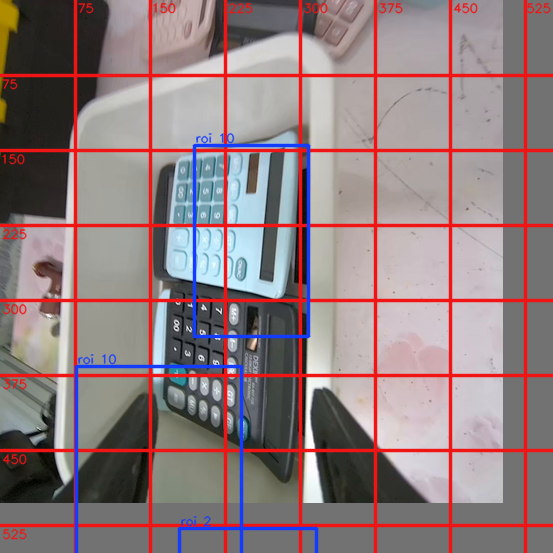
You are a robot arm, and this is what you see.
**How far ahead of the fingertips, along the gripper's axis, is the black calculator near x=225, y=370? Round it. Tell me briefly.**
That'd be 0.11 meters.

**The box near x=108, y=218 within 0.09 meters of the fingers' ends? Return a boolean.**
false

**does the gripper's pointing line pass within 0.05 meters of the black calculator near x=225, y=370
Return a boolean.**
false

